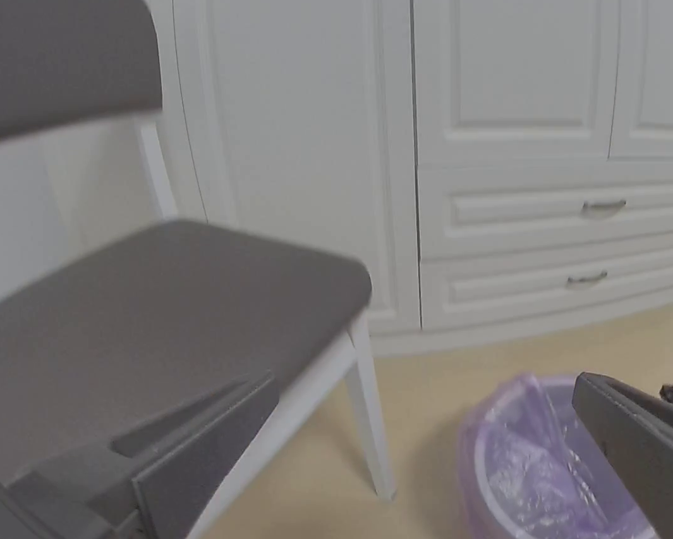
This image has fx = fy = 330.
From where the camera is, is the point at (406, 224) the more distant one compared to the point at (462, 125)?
yes

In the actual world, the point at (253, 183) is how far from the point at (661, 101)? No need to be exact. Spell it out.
eighty-three centimetres

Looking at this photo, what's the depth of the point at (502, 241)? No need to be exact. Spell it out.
fifty-nine centimetres

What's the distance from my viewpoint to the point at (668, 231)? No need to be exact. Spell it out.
fifty-two centimetres

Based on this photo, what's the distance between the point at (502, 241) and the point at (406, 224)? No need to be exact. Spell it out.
twenty centimetres

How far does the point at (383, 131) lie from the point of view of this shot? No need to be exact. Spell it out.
fifty-one centimetres

